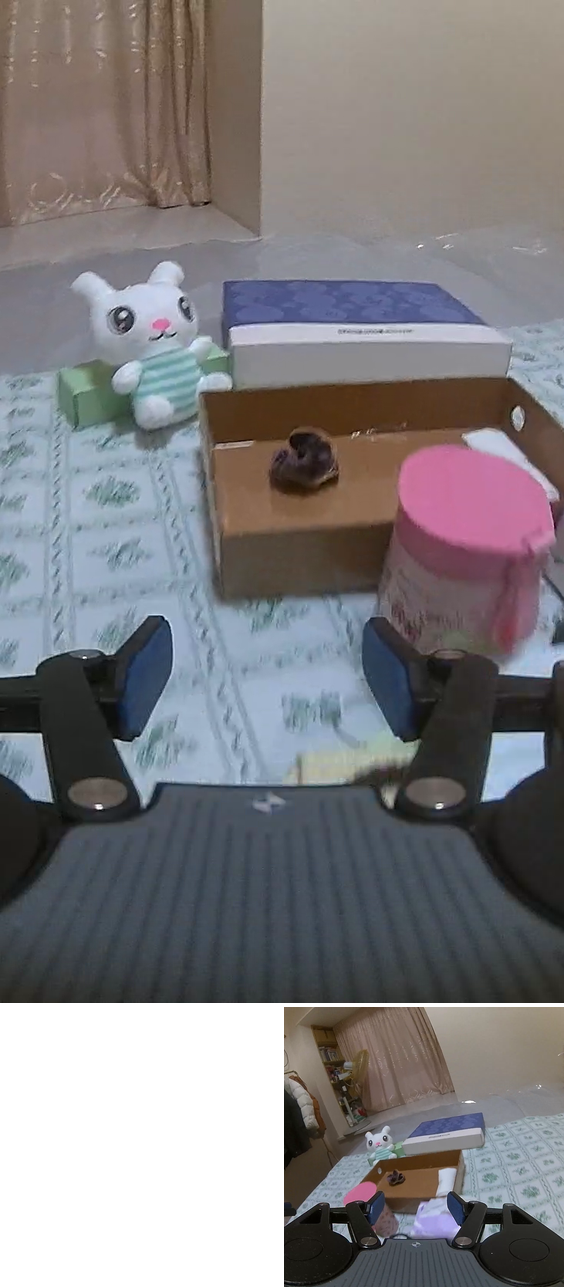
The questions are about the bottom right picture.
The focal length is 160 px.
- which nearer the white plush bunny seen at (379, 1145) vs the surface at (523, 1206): surface at (523, 1206)
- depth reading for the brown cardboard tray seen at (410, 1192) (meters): 0.50
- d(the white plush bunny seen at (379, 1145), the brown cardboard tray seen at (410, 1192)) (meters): 0.29
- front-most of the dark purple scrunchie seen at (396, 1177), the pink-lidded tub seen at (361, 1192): pink-lidded tub
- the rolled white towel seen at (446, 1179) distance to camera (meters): 0.46
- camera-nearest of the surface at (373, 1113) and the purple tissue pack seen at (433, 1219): purple tissue pack seen at (433, 1219)
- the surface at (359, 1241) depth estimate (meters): 0.06
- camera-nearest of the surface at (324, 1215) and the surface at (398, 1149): surface at (324, 1215)
